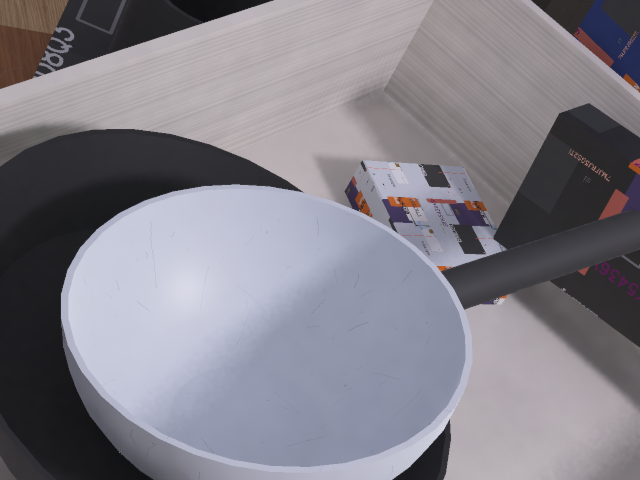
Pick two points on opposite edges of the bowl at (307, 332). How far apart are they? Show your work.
True span ≈ 17.2 cm
Edges: (62, 332), (470, 332)
Apparent span = 470 - 62 = 408 px
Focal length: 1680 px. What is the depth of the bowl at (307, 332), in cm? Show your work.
Distance = focal length · true span / apparent span = 1680 · 17.2 / 408 = 70.8 cm
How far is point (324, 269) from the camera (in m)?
0.78
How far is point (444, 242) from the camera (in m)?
0.97
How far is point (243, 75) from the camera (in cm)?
92.9
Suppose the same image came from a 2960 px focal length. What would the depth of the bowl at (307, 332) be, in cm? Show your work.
Distance = focal length · true span / apparent span = 2960 · 17.2 / 408 = 124.8 cm
